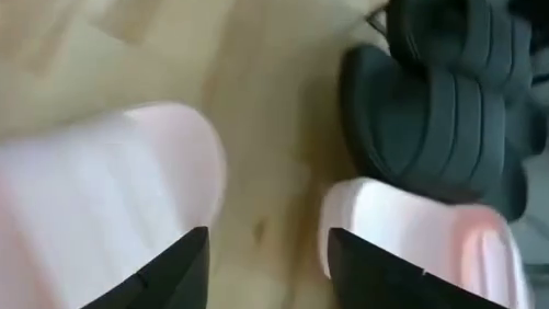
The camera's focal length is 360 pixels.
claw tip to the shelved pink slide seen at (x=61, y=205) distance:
9.5 centimeters
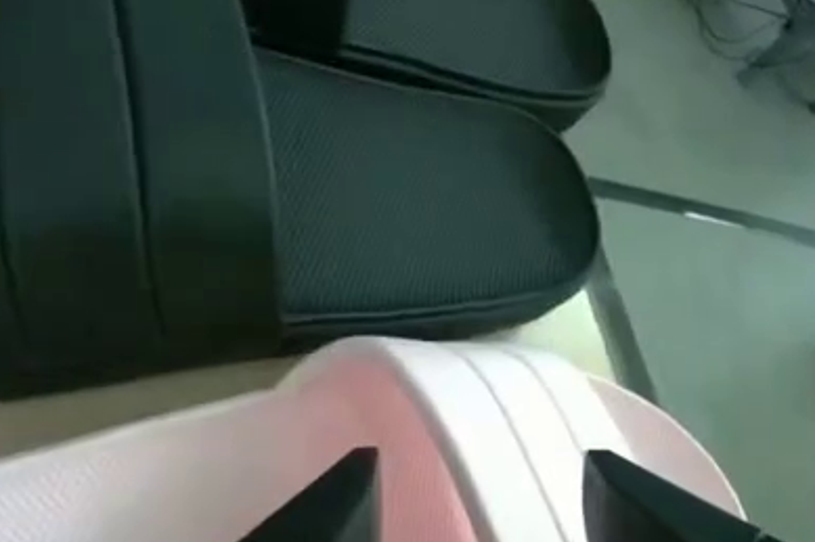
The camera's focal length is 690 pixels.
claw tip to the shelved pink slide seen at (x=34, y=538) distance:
8.2 centimeters
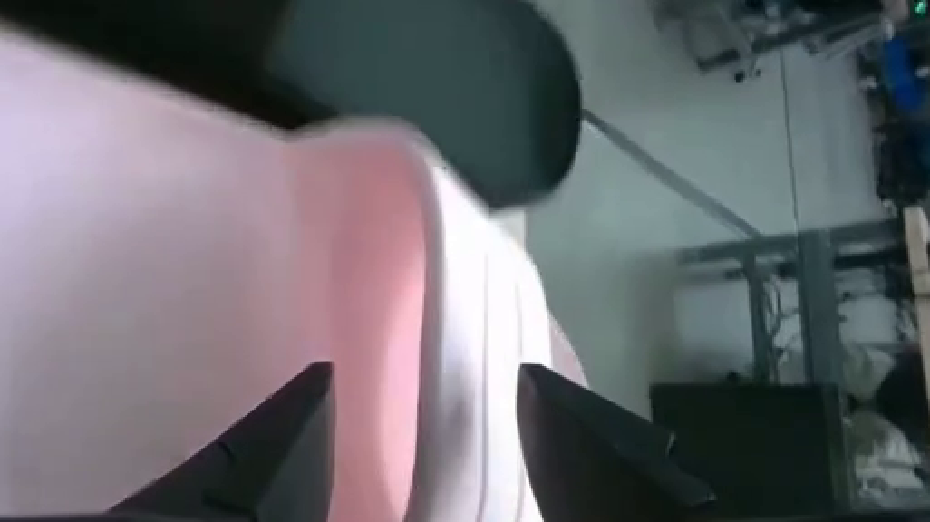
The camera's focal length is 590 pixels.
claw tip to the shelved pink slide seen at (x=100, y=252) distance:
7.3 centimeters
